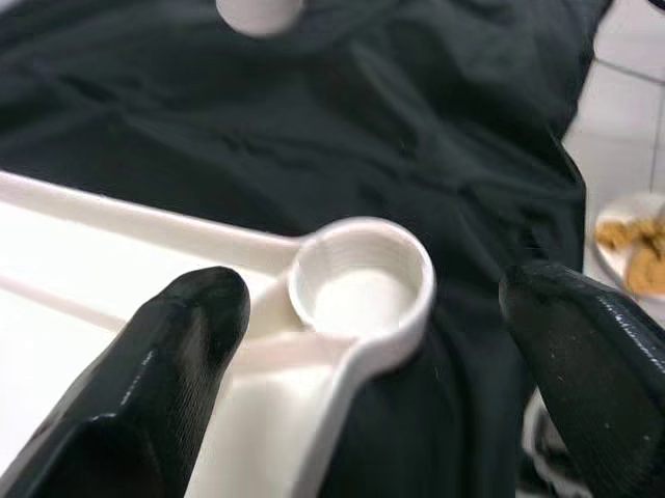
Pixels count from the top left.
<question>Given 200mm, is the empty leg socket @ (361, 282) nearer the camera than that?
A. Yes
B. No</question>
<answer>A</answer>
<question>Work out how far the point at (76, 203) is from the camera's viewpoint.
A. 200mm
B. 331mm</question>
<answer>A</answer>
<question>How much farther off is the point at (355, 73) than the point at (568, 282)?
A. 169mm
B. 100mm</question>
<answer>A</answer>
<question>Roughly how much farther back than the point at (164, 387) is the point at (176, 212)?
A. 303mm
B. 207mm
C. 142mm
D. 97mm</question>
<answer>C</answer>
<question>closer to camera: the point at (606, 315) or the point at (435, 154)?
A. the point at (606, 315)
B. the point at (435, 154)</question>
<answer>A</answer>
